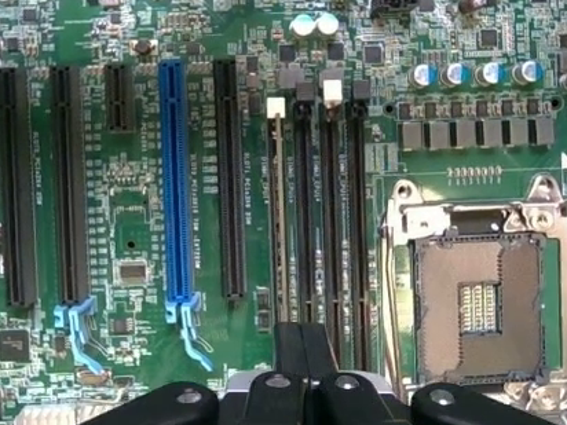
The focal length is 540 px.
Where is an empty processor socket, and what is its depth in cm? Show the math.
Pixel: (480, 299)
Endpoints: (479, 235), (479, 383)
Span in the image = 383 − 235 = 148 px
True span ≈ 5.8 cm
Distance = focal length × true span / span in the image = 540 × 5.8 / 148 = 21.2 cm
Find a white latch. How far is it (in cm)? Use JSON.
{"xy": [275, 109], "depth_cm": 19.2}
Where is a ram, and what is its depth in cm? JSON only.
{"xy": [275, 213], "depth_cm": 21.2}
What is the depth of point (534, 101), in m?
0.213
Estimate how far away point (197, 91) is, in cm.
21.3
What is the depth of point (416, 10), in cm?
21.3
